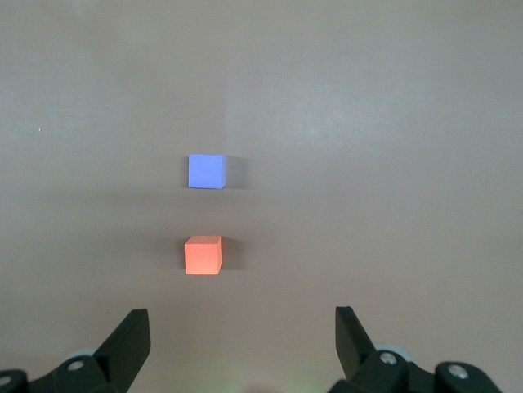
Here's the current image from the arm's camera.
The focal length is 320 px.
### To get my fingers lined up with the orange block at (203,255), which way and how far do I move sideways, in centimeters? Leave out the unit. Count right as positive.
-9.9

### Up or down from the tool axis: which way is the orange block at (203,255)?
down

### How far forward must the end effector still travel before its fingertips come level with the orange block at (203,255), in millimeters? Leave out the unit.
422

